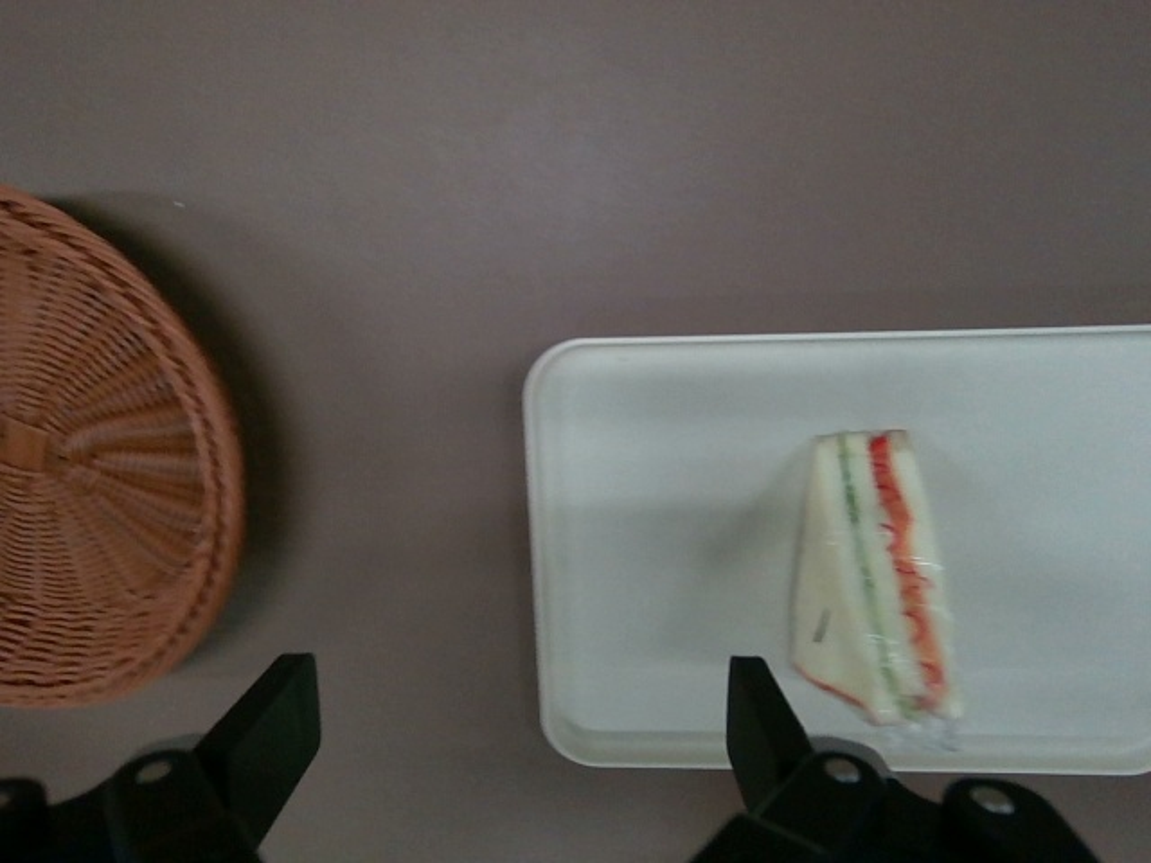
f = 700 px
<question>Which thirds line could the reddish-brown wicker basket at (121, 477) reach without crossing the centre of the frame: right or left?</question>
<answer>Left</answer>
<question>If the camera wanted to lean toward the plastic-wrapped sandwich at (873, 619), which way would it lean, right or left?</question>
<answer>Right</answer>
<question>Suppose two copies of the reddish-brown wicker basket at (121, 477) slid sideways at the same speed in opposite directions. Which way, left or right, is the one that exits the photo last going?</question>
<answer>Right</answer>
